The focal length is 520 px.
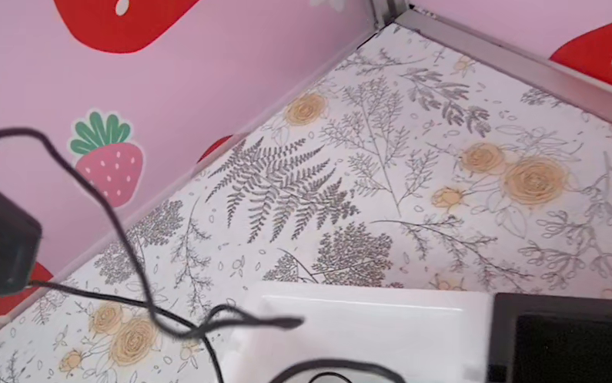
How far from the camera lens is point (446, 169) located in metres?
0.38

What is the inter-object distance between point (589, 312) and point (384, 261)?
0.522ft

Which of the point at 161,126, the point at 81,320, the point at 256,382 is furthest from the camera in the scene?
the point at 161,126

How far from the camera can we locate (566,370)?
0.743 feet

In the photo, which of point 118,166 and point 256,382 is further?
point 118,166

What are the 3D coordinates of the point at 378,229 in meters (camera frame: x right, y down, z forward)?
(0.051, 0.026, 0.365)

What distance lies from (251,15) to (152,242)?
22.4cm

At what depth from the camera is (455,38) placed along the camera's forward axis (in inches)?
19.30

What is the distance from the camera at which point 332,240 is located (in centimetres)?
37.4

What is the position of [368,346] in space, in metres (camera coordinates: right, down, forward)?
(0.032, 0.076, 0.263)

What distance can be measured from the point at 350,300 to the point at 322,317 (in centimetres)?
2.2

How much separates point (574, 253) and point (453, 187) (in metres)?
0.09

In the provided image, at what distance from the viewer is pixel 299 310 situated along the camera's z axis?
0.845 feet

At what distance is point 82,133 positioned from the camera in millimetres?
480

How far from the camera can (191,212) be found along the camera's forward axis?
1.482ft

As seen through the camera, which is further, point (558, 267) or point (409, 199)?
point (409, 199)

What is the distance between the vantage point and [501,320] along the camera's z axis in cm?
20.7

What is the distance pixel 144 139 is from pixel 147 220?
0.09 meters

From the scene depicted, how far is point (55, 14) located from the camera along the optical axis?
1.413 feet

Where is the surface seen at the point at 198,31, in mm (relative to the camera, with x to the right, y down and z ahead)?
(-100, -137, 495)

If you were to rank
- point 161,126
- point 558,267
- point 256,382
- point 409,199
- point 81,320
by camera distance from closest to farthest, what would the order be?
point 256,382, point 558,267, point 409,199, point 81,320, point 161,126

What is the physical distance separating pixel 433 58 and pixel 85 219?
1.179 feet

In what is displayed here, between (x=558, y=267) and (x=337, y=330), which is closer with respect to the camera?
(x=337, y=330)
